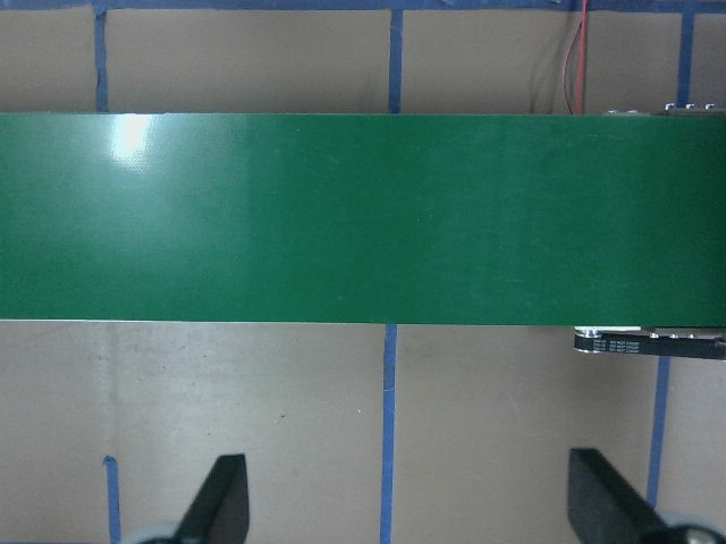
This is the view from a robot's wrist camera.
is the spot at pixel x=689, y=407 closer than 90 cm to the camera
A) No B) Yes
B

is the spot at pixel x=555, y=490 closer than 100 cm to the camera
A) No B) Yes
B

is the spot at pixel x=625, y=332 closer than 18 cm to the camera
A) Yes B) No
B

is the spot at pixel x=73, y=70 closer than 90 cm to the camera
A) Yes B) No
A

is the spot at pixel x=62, y=307 closer than 80 cm to the camera
A) Yes B) No
A

is the spot at pixel x=576, y=430 closer than 19 cm to the camera
A) Yes B) No
B

Checking: how far is the spot at pixel x=560, y=147 from my camera right now?
A) 37 cm B) 19 cm C) 10 cm
A

